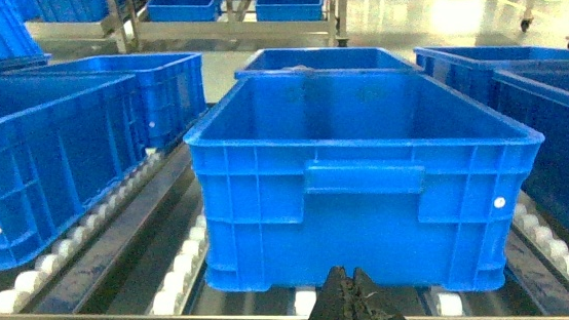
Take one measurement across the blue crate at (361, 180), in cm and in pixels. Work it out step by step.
Physical span: about 29.1 cm
Endpoints: (200, 182), (522, 180)
Span in pixels = sqrt((522 - 200)^2 + (182 - 180)^2) = 322 px
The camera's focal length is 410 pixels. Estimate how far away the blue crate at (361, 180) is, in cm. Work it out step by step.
Depth = focal length * physical span / span in pixels = 410 * 29.1 / 322 = 37.1 cm
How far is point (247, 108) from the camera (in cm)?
67.7
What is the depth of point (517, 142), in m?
0.35
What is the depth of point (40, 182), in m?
0.50
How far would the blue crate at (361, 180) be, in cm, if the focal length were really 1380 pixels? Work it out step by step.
Depth = focal length * physical span / span in pixels = 1380 * 29.1 / 322 = 124.7 cm
